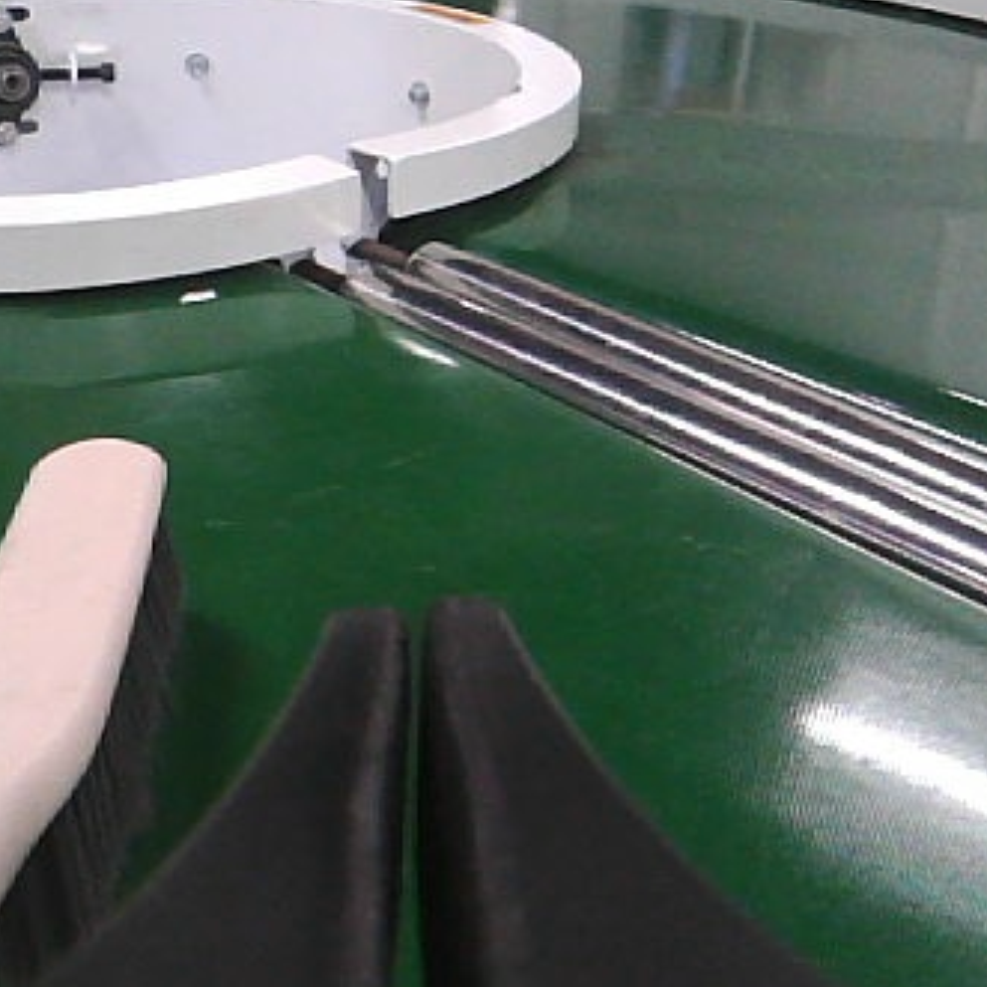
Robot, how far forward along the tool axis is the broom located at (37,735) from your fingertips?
About 13.9 centimeters.
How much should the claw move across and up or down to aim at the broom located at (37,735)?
Shift it 7.0 centimeters to the left and 10.2 centimeters down.
